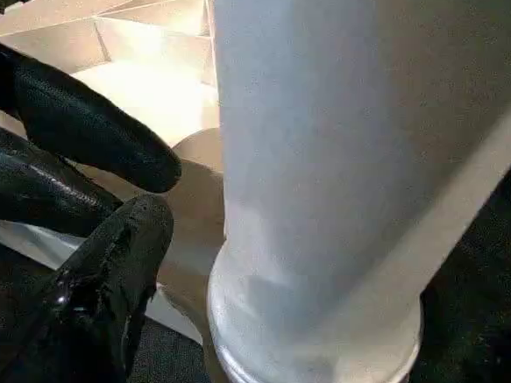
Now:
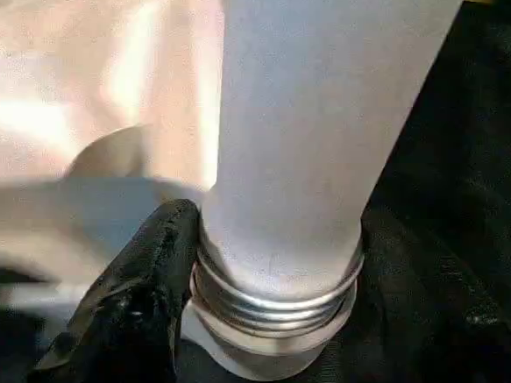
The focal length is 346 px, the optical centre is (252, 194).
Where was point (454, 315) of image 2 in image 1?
on the gripper
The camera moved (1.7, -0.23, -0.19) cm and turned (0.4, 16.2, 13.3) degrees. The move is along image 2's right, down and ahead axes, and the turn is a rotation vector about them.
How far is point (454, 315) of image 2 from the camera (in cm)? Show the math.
In image 1: it moves with the camera, so can't triangulate
Depth ≈ 6.4 cm
